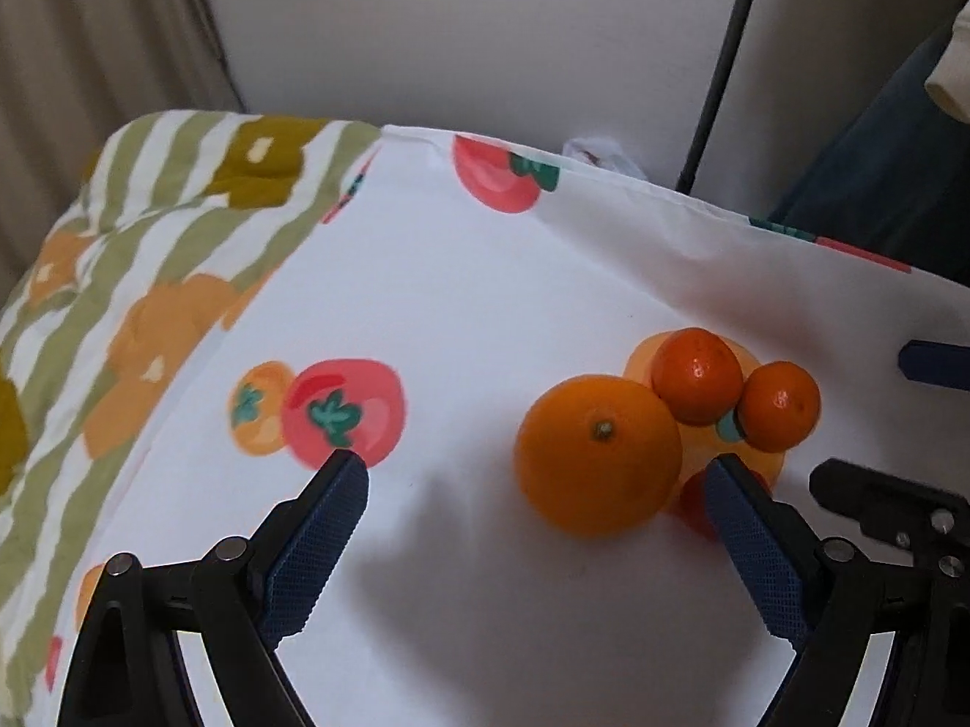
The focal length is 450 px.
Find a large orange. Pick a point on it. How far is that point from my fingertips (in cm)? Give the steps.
Where the fingertips would meet: pixel (536, 449), depth ≈ 13.1 cm
Large orange: pixel (596, 457), depth ≈ 13.3 cm
Ahead = object depth − fingertip depth = 13.3 − 13.1 = 0.2 cm
Right of the fingertips ≈ 1.8 cm
Down from the fingertips ≈ 0.4 cm
Total distance = √(ahead² + right² + down²) = √(0.2² + 1.8² + 0.4²) = 1.9 cm
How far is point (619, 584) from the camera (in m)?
0.146
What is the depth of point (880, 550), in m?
0.141
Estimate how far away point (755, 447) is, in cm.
17.1
